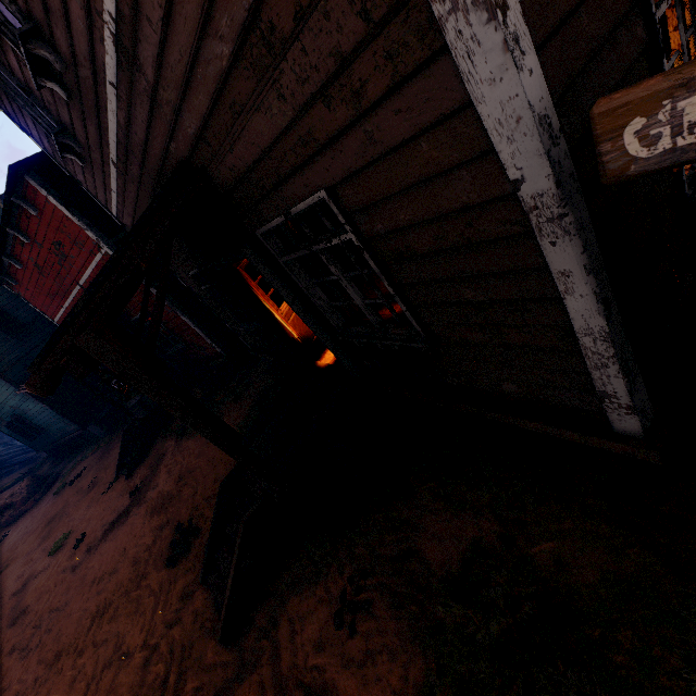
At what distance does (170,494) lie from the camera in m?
8.06

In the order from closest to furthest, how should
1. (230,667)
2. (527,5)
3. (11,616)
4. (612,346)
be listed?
1. (527,5)
2. (612,346)
3. (230,667)
4. (11,616)

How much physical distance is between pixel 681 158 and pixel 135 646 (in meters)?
8.02

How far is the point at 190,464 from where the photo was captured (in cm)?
816

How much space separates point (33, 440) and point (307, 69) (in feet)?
88.1

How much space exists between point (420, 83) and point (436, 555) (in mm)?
3948

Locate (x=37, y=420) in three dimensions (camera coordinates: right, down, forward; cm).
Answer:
(-1589, 370, 1781)

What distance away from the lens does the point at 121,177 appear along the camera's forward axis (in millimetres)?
4941

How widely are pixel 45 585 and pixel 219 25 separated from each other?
12693 millimetres

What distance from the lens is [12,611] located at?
9023 mm

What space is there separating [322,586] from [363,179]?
4.37m

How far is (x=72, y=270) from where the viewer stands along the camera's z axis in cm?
1013

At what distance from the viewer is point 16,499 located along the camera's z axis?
54.4 feet

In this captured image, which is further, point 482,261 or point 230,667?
point 230,667

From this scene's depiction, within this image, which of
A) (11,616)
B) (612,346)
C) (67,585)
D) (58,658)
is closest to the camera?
(612,346)

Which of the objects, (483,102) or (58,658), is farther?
(58,658)

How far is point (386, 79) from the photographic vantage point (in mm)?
1549

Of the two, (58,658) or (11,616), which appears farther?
(11,616)

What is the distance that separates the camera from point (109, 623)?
6219mm

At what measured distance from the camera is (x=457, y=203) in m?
1.81

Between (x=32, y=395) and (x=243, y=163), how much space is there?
1927 centimetres

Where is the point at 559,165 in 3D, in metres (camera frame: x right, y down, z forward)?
(0.87, -0.75, 1.43)

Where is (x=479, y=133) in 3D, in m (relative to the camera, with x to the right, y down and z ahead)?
(0.56, -0.92, 1.48)
